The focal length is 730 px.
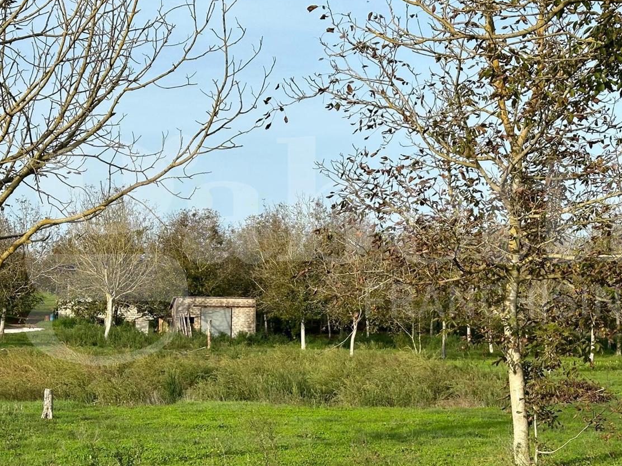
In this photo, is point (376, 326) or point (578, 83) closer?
point (578, 83)

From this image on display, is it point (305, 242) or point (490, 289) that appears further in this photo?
point (305, 242)

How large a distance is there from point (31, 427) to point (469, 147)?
10.8 metres

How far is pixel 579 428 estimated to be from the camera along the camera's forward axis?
14381 millimetres

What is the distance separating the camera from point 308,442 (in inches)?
488

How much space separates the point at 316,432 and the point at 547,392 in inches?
237

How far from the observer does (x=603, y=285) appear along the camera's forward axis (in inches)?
331

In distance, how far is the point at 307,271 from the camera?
9.51 meters

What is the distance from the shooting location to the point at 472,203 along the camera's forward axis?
901 centimetres

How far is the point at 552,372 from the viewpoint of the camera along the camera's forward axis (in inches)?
406

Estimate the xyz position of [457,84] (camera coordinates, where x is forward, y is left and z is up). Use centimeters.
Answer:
(891, -178, 181)

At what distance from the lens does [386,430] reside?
13.9 m

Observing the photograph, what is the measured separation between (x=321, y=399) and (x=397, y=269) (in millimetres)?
10617

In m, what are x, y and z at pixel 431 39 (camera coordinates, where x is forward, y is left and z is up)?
(6.91, -1.14, 1.82)

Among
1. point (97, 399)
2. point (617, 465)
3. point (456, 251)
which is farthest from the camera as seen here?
point (97, 399)

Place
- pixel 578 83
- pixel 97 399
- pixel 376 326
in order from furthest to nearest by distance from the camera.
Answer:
pixel 376 326 → pixel 97 399 → pixel 578 83

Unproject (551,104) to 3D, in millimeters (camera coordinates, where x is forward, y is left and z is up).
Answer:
(7811, -2589, 1380)

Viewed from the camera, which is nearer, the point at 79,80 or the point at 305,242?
the point at 79,80

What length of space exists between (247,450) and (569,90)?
25.5ft

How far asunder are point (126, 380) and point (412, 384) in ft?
24.9

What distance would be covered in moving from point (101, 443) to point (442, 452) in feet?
17.8

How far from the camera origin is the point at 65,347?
28.0 meters

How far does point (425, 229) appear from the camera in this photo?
8.79 metres
